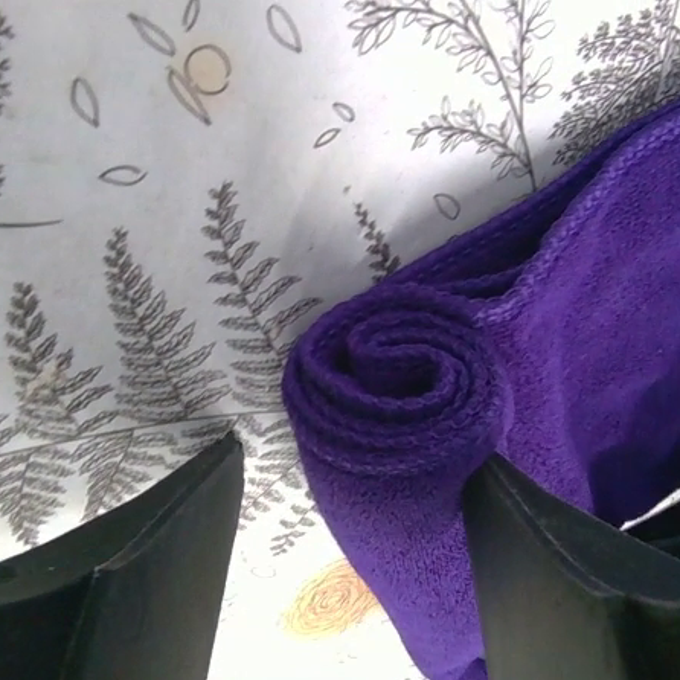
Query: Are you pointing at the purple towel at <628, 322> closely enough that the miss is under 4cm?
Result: no
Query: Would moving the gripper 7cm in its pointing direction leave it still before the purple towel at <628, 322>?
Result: no
